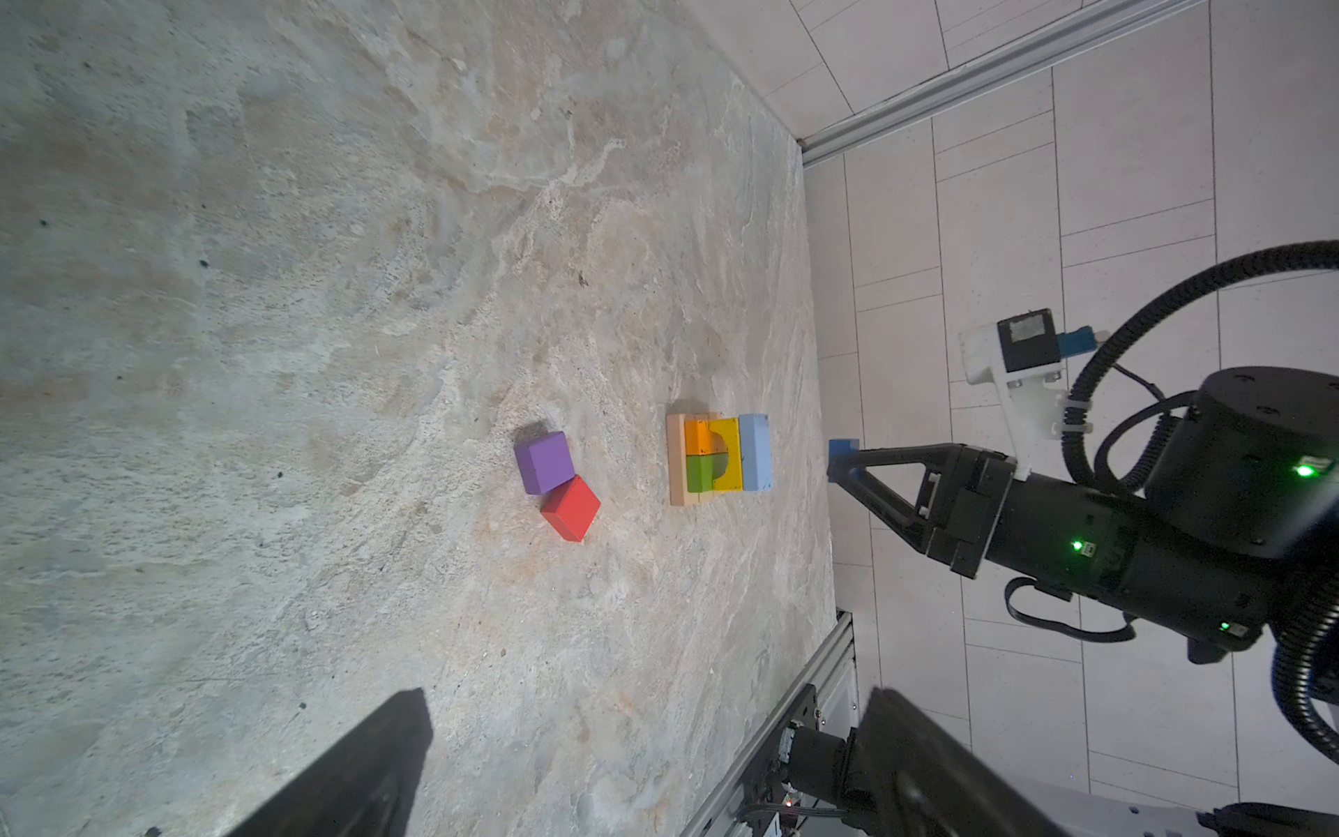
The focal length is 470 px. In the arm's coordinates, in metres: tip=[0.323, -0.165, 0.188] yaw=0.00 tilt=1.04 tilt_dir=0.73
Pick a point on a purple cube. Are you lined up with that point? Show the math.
Purple cube: at (541, 457)
Spot straight below the gripper: (315, 613)
Offset right in the image ≈ 0.106 m
Offset up in the image ≈ 0.072 m
Image right, in the arm's axes = (cos(yaw), sin(yaw)) = (cos(0.00), sin(0.00)) = (1.000, 0.000)
Image up, in the arm's axes = (-sin(yaw), cos(yaw)) = (0.000, 1.000)
Move = offset right × image right + offset up × image up = 0.106 × (1.000, 0.000) + 0.072 × (0.000, 1.000) = (0.106, 0.072) m
New position = tip + move = (0.323, -0.165) + (0.106, 0.072) = (0.429, -0.093) m
Length of the move = √(0.106² + 0.072²) = 0.128 m
Lined up (within 0.02 m)? 0.128 ≥ 0.02, so no
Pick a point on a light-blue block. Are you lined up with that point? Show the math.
Light-blue block: at (755, 434)
Spot straight below the gripper: (315, 613)
Offset right in the image ≈ 0.283 m
Offset up in the image ≈ 0.103 m
Image right, in the arm's axes = (cos(yaw), sin(yaw)) = (cos(0.00), sin(0.00)) = (1.000, 0.000)
Image up, in the arm's axes = (-sin(yaw), cos(yaw)) = (0.000, 1.000)
Move = offset right × image right + offset up × image up = 0.283 × (1.000, 0.000) + 0.103 × (0.000, 1.000) = (0.283, 0.103) m
New position = tip + move = (0.323, -0.165) + (0.283, 0.103) = (0.606, -0.062) m
Length of the move = √(0.283² + 0.103²) = 0.301 m
Lined up (within 0.02 m)? 0.301 ≥ 0.02, so no
